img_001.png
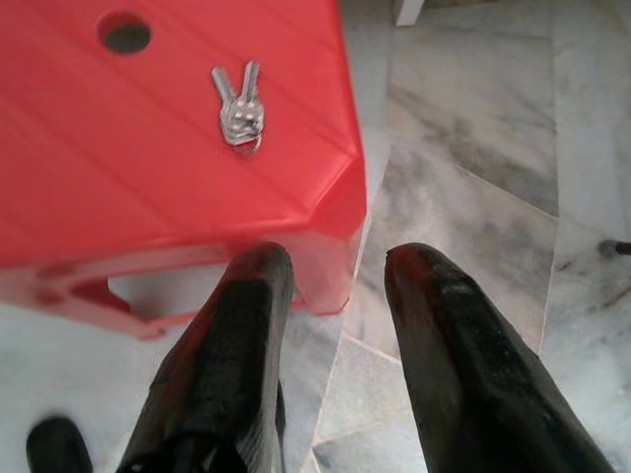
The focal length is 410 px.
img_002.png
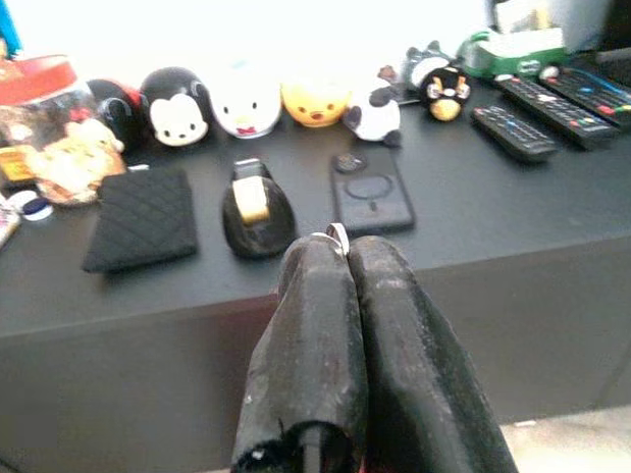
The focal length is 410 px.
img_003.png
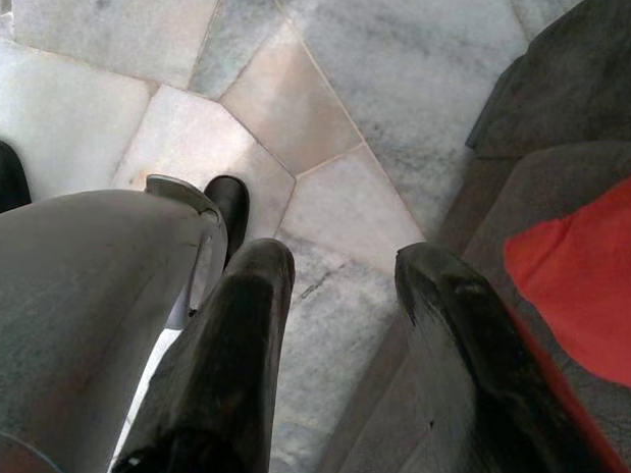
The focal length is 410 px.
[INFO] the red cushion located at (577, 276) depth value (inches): 8.1
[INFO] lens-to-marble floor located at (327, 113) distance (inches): 23.4
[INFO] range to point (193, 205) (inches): 12.2
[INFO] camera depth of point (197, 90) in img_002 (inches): 22.1
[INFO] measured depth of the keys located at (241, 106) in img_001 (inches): 9.2
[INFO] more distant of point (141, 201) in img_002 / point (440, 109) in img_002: point (440, 109) in img_002
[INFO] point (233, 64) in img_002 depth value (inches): 21.1
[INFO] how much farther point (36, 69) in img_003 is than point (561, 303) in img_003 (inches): 13.2
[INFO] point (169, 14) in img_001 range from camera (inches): 9.7
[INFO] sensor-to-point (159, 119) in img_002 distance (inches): 21.2
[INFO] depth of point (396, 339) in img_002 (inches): 2.4
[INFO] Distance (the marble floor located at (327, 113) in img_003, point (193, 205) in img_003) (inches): 13.4
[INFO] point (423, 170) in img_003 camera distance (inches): 24.4
